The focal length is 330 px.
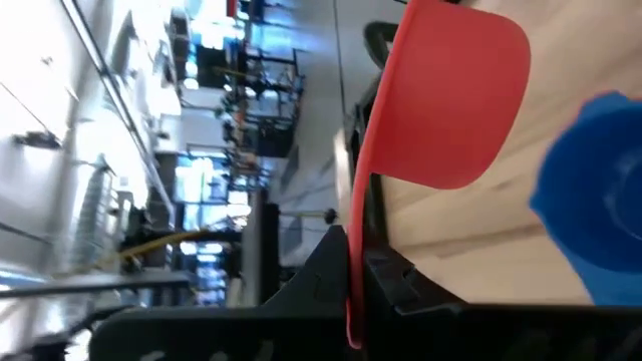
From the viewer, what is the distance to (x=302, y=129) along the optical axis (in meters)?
4.766

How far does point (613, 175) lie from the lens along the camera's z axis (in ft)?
0.586

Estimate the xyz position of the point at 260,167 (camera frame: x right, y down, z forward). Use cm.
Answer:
(-93.8, -24.1, 526.8)

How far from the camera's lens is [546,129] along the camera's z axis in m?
0.245

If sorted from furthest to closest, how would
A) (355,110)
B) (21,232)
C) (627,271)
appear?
1. (21,232)
2. (355,110)
3. (627,271)

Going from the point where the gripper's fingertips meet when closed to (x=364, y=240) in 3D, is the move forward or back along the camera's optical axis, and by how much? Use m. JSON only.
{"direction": "back", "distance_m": 0.018}

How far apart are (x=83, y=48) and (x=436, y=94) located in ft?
16.122

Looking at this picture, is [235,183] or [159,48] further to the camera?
[235,183]

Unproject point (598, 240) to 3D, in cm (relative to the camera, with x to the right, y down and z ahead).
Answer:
(14.8, 3.0, 17.0)

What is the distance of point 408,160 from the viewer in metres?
0.113

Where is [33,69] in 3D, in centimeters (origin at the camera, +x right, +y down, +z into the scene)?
(-287.5, -114.4, 325.8)

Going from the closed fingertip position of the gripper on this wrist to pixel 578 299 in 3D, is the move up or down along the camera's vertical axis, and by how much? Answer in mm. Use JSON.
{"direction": "down", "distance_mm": 60}

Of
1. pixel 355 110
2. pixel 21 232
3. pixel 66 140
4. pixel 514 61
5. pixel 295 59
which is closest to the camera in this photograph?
pixel 514 61

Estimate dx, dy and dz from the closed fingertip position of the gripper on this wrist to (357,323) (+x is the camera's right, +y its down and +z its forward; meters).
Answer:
(0.000, 0.018, -0.024)

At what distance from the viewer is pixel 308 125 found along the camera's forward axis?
175.70 inches

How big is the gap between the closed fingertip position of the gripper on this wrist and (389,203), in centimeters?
37.0

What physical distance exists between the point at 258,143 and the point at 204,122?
865 mm

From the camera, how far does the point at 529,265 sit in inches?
9.92

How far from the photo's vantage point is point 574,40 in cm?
22.8

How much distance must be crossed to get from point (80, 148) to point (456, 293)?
481.3 cm

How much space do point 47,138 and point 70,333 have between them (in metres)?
4.172

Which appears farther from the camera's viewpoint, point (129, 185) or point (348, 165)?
point (129, 185)

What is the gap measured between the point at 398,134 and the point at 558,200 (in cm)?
13.8

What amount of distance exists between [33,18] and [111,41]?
0.854 meters

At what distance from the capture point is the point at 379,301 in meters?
0.068

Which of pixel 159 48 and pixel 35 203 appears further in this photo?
pixel 159 48

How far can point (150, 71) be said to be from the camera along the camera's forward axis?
448.4 cm
